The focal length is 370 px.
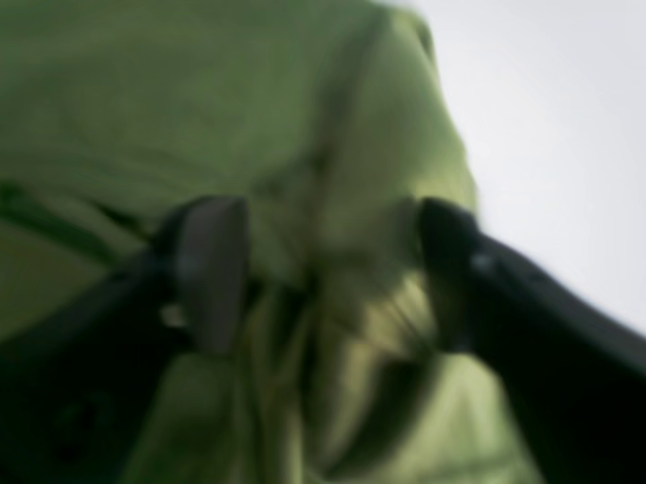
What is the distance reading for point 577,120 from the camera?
200 millimetres

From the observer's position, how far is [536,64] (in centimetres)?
20.7

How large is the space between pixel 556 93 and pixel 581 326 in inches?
7.64

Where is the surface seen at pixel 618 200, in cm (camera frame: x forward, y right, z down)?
(19.2, 15.7, -2.2)

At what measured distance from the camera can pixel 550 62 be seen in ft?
0.680

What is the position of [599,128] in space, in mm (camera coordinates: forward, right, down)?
(199, 153, -63)

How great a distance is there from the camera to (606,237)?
0.187 m

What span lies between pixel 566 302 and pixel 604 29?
0.757ft

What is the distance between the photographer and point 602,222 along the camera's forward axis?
189 mm

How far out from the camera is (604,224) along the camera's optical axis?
0.189m

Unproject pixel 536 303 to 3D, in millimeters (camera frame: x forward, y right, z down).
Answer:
(67, 40, 11)

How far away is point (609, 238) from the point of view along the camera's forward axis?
0.614ft

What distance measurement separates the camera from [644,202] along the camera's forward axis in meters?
0.192

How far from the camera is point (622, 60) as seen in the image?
0.206 m
